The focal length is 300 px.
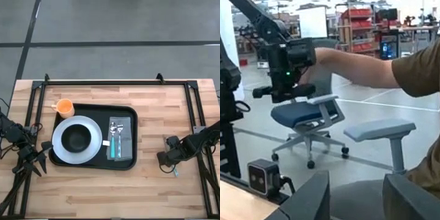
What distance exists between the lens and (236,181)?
0.54 meters

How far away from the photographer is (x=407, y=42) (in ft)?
14.36

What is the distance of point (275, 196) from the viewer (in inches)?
18.35

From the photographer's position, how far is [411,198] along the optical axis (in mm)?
80

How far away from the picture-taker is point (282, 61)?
641mm

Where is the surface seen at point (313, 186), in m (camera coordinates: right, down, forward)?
(-0.005, 0.024, 0.091)

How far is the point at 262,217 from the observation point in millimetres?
420

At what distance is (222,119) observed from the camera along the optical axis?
91.0 centimetres

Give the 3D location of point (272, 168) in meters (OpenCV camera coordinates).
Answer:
(-0.091, 0.094, 0.469)

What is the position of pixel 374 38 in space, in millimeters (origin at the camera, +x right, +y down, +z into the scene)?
(627, -1014, 4338)

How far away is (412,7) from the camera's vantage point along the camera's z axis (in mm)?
4559

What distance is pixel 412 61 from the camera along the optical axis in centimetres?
67.5
